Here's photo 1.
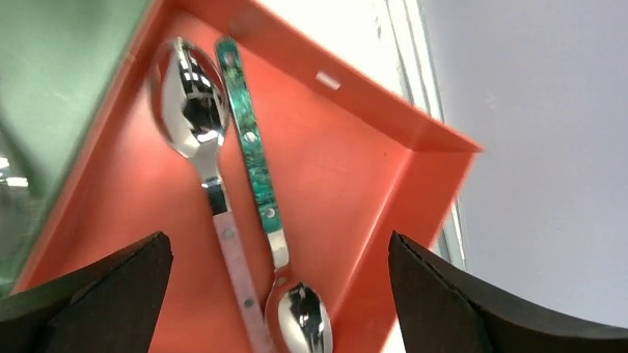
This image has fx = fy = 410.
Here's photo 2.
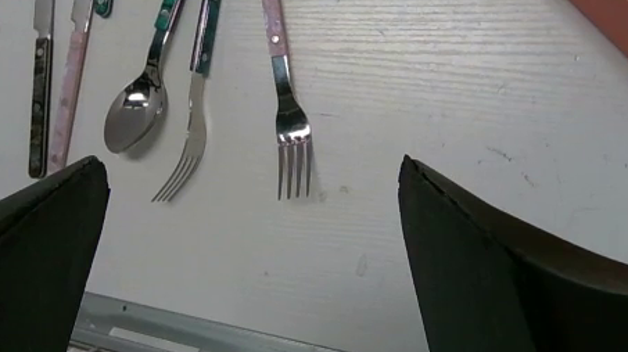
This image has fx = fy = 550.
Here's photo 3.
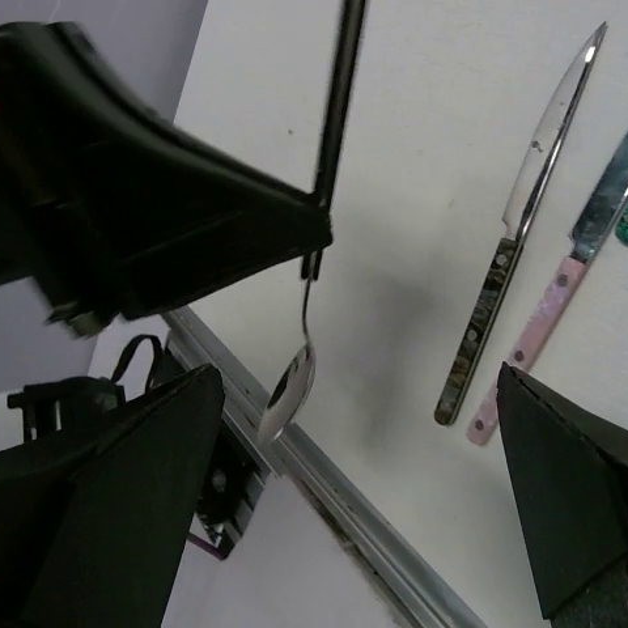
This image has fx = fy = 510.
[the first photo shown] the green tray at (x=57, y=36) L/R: left
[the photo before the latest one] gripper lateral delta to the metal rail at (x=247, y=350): left: 0.5 inches
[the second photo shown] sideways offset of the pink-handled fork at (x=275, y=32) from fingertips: right: 0.2 inches
